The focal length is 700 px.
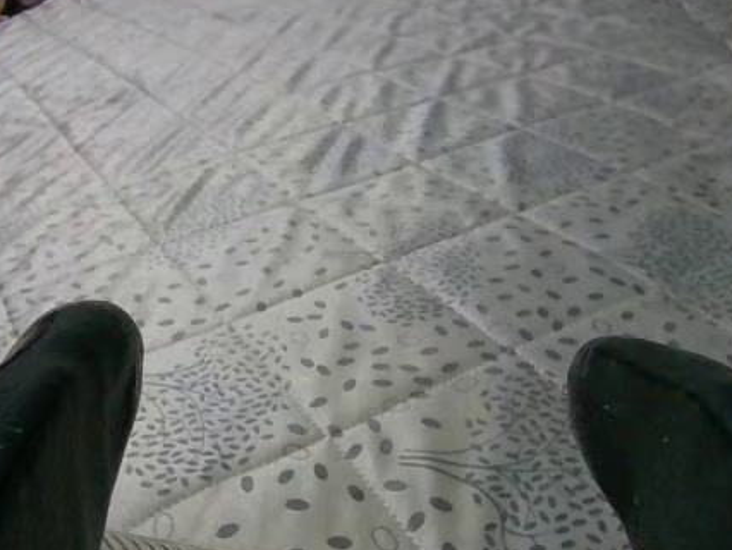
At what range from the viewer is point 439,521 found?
0.814ft

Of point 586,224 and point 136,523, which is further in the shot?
point 586,224

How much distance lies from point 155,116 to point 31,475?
59.5 centimetres

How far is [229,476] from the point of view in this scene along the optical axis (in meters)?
0.268

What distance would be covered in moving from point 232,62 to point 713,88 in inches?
17.65

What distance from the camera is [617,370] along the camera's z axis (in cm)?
9.3

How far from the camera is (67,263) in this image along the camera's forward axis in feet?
1.350

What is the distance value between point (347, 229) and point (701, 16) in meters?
0.547

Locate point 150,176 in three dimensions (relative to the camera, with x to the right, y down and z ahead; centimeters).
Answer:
(-16.0, -7.3, 50.8)

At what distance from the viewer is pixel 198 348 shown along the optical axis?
1.102 feet

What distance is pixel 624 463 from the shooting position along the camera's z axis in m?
0.090

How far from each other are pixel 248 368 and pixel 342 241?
0.392ft

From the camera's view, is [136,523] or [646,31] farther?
[646,31]

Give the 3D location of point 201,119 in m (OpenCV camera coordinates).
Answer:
(-0.143, -0.134, 0.600)

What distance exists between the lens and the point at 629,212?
0.429m

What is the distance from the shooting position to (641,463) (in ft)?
0.281

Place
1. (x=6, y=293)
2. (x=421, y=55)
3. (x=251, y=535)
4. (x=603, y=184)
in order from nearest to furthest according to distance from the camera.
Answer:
(x=251, y=535), (x=6, y=293), (x=603, y=184), (x=421, y=55)

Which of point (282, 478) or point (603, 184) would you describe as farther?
point (603, 184)

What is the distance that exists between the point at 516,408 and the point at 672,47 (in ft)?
1.716

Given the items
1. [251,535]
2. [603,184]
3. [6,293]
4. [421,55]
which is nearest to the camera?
[251,535]

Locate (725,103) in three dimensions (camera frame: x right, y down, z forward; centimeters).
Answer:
(27.6, -13.1, 56.3)

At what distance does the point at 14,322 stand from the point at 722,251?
38.6cm

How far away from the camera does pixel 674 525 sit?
0.258 ft
